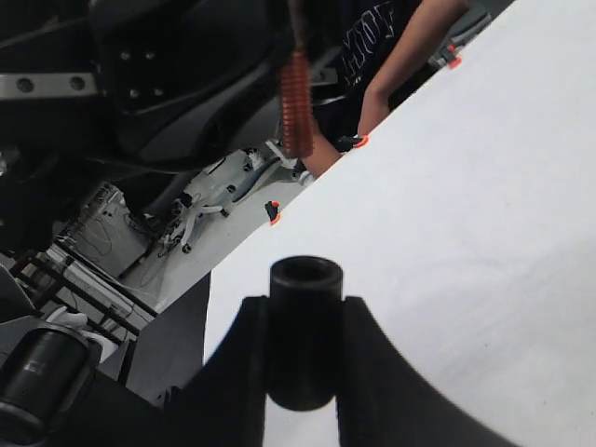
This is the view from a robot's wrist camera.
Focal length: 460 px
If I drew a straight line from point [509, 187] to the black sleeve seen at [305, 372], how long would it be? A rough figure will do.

Approximately 13 inches.

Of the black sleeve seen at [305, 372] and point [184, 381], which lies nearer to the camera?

The black sleeve seen at [305, 372].

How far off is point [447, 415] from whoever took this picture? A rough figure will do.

Approximately 3 inches.

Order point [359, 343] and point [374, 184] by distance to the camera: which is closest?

Point [359, 343].

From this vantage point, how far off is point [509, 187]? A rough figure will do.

Approximately 15 inches.

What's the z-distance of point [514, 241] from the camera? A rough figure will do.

Approximately 13 inches.

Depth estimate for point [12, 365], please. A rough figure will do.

Approximately 17 inches.

